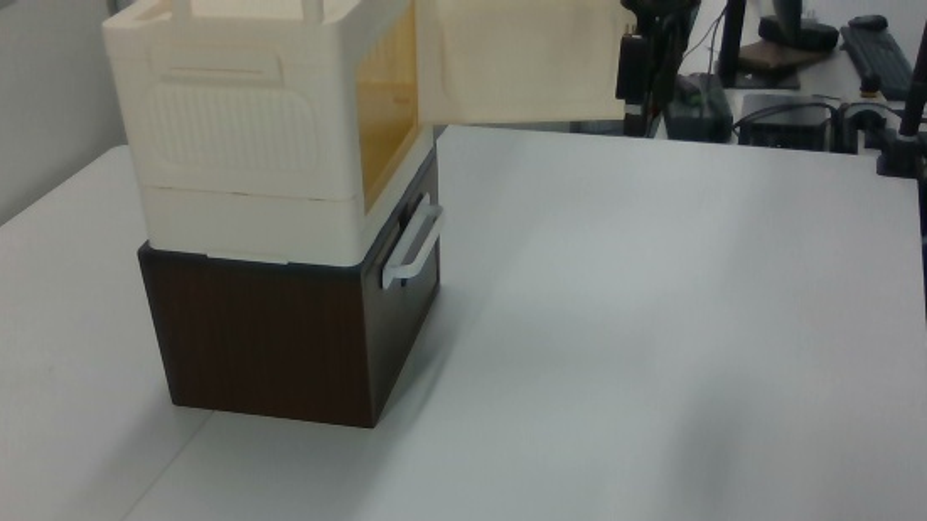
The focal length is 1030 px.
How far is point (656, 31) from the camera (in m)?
0.968
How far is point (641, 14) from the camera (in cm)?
96.6
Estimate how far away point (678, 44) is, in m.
1.023
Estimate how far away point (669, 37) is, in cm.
98.4
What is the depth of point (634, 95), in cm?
97.7
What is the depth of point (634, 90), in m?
0.979
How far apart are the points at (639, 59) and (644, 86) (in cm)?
2.5
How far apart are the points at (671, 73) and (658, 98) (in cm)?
3.1
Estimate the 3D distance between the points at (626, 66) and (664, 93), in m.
0.134
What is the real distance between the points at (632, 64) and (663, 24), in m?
0.054
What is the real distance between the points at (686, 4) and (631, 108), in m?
0.104
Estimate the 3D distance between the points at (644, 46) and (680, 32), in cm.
8.0
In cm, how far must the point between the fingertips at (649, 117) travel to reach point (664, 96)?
4.4
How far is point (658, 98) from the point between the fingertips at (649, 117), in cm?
4.4
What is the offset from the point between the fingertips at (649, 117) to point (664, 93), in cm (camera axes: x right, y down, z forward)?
2.2, -3.1, 2.3
